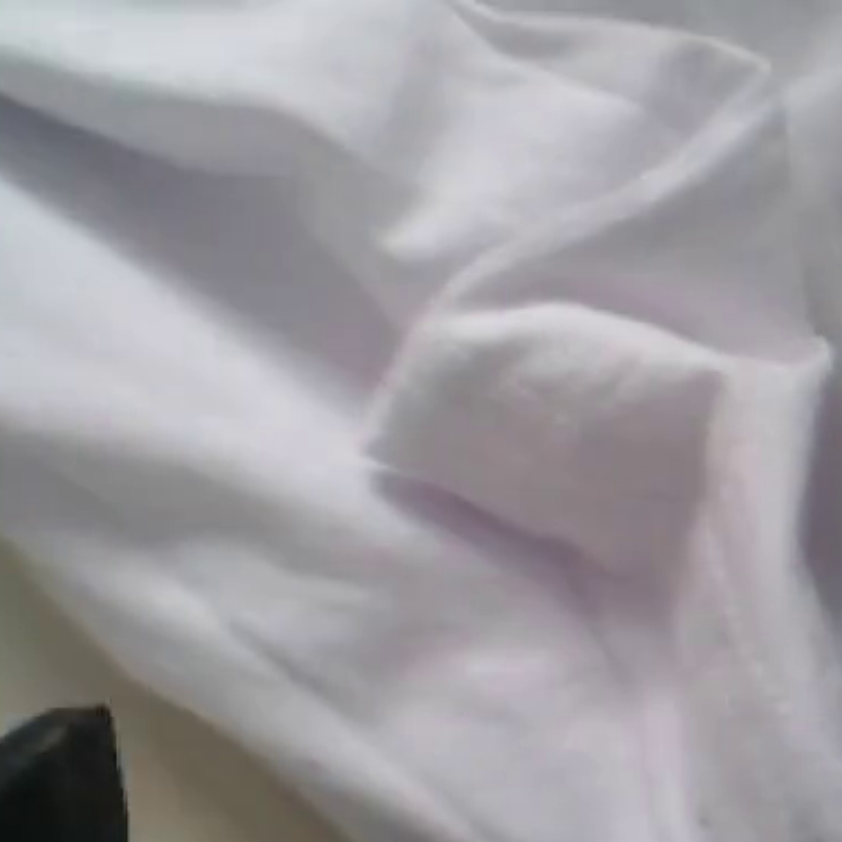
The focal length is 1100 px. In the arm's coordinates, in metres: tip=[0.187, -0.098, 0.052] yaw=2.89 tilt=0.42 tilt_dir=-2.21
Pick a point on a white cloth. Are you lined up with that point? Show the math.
White cloth: pixel (594, 531)
Where the gripper would land: (490, 700)
Gap right in the image ~ 0.018 m
Gap up in the image ~ 0.026 m
Image right, in the arm's axes = (cos(yaw), sin(yaw)) = (cos(2.89), sin(2.89)) = (-0.969, 0.249)
Image up, in the arm's axes = (-sin(yaw), cos(yaw)) = (-0.249, -0.969)
Move = gap right * image right + gap up * image up = 0.018 * (-0.969, 0.249) + 0.026 * (-0.249, -0.969) = (-0.024, -0.021) m
Target = tip + move = (0.187, -0.098) + (-0.024, -0.021) = (0.163, -0.119) m
Distance to move = sqrt((-0.024)**2 + (-0.021)**2) = 0.032 m
Lined up (within 0.02 m)? 0.032 >= 0.02, so no
